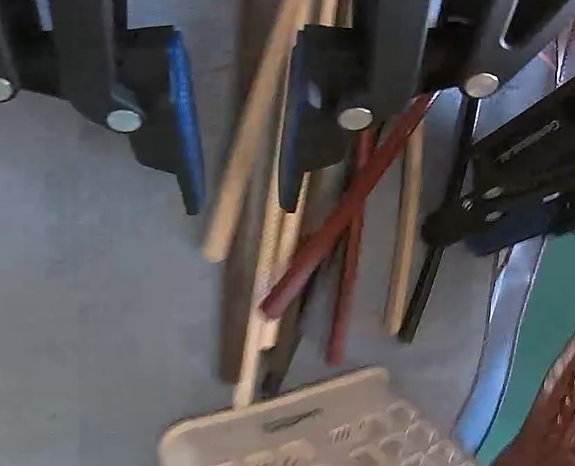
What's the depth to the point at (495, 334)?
That's 0.257 m.
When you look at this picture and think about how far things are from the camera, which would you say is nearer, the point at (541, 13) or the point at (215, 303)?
The point at (541, 13) is the nearer one.
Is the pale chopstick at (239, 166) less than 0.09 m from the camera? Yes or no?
no
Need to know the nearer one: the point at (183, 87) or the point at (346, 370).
Closer: the point at (183, 87)
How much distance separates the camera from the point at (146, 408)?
About 0.171 m.
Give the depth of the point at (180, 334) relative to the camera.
Around 0.168 m.
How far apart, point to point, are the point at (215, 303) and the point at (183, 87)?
Around 0.109 m, point to point.
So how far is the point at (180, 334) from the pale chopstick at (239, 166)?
Close to 0.073 m.
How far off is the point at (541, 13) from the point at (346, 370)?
Close to 0.197 m.
